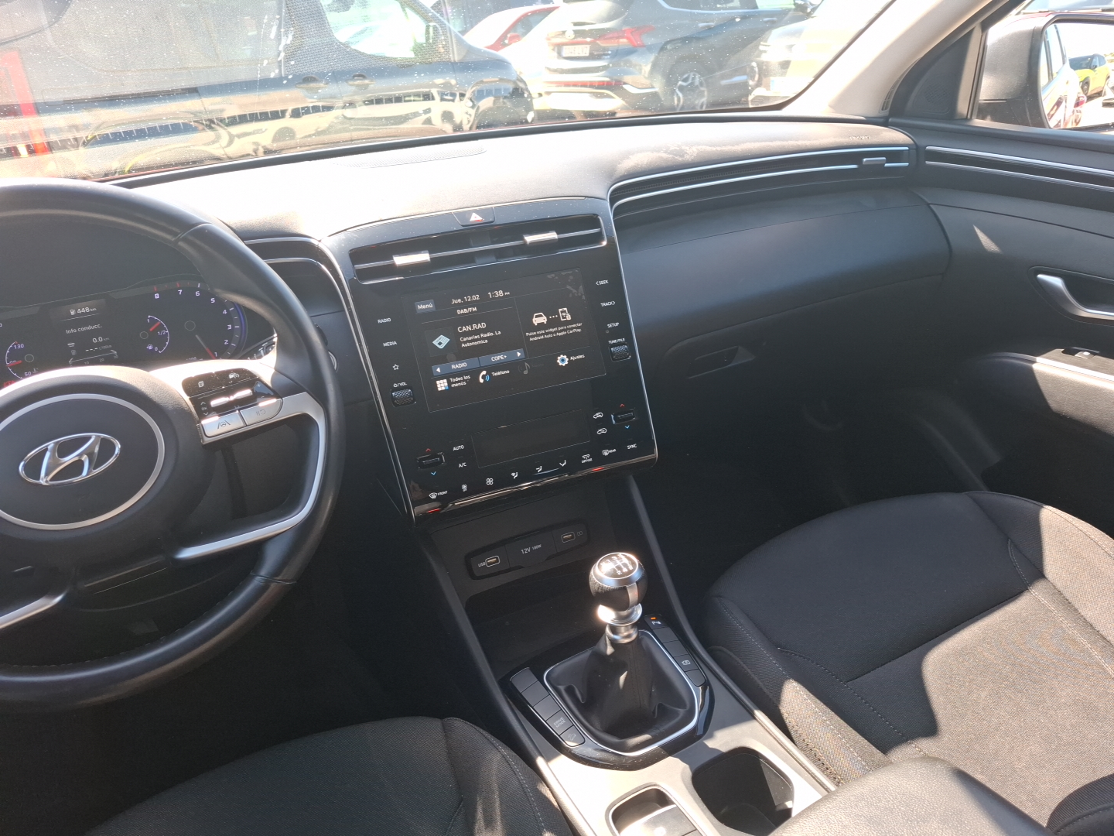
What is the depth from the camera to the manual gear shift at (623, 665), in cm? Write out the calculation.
Edges: (597, 560), (680, 737)
Actual size parallel to the image plane ≈ 15.4 cm
Size in pixels = sqrt((680 - 597)^2 + (737 - 560)^2) = 195 px
Focal length ≈ 740 px
Distance = focal length * actual size / size in pixels = 740 * 15.4 / 195 = 58.4 cm
